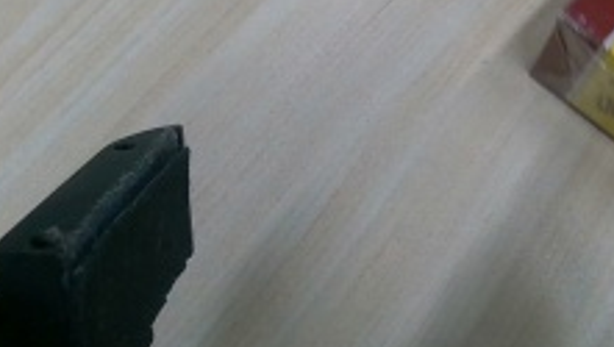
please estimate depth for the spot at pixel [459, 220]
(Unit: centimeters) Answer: 12.7 cm.
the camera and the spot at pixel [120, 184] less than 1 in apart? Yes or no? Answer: No.
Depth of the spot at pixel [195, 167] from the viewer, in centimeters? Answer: 13.5 cm.
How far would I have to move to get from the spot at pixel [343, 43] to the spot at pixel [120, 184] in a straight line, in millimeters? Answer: 80 mm.
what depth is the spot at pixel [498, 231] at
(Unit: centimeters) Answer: 12.6 cm.
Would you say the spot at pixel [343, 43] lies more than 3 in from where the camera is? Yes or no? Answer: Yes.
